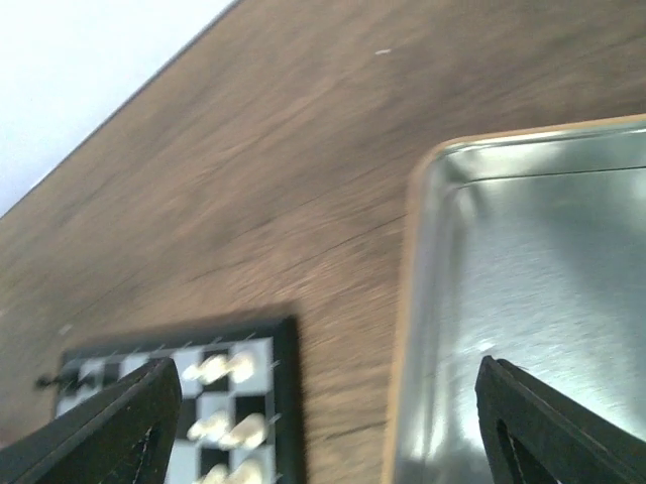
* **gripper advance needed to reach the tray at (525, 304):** 9.4 centimetres
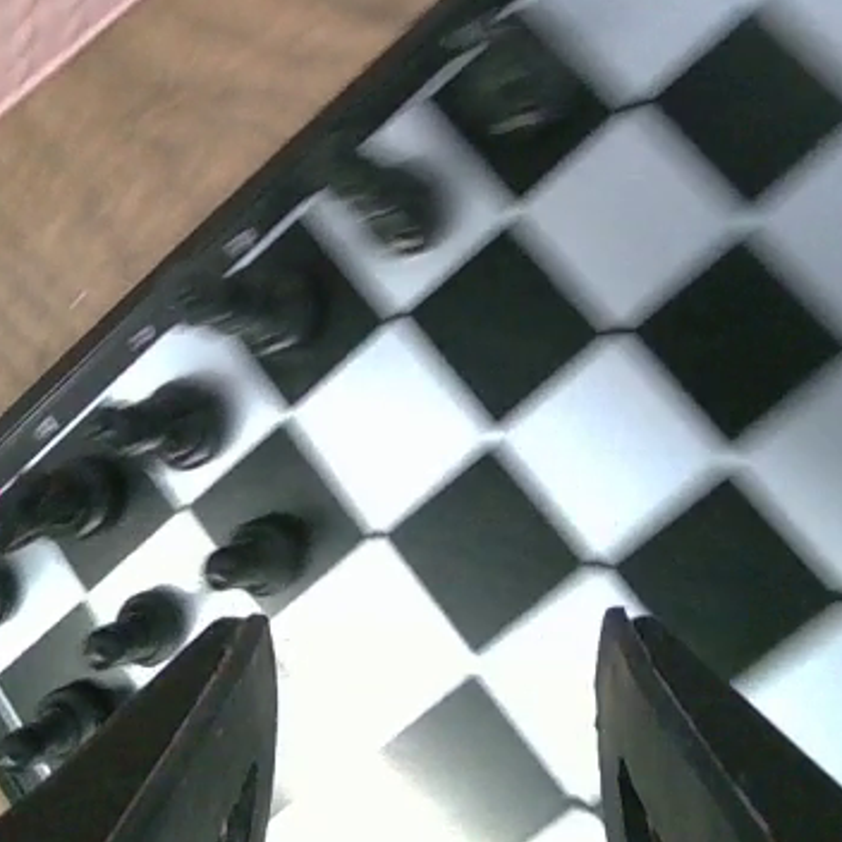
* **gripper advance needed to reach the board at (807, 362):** 8.2 centimetres
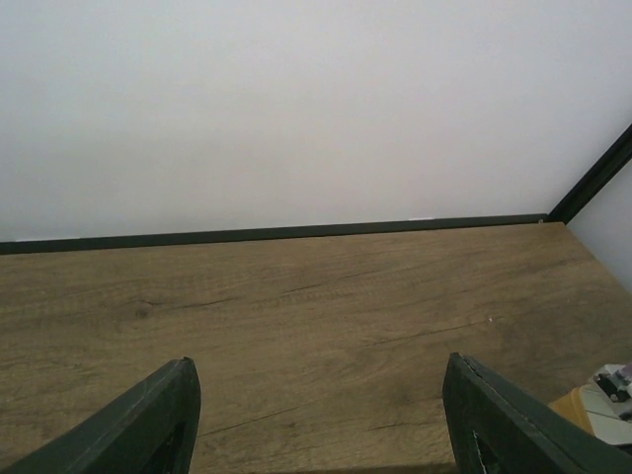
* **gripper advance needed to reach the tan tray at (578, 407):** 21.3 centimetres
